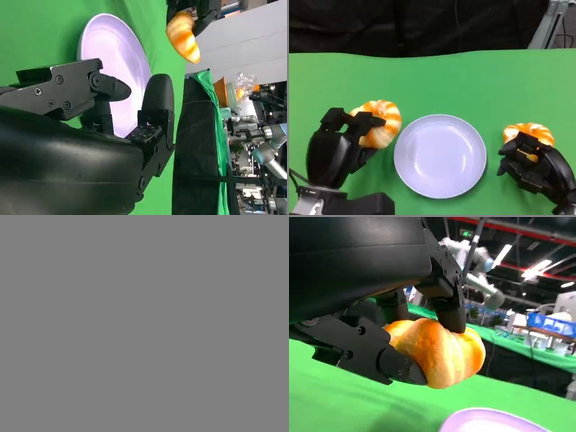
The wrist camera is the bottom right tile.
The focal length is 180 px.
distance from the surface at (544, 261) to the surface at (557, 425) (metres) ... 6.0
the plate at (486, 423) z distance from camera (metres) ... 0.2
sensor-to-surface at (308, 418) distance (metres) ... 0.2
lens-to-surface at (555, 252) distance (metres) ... 4.7
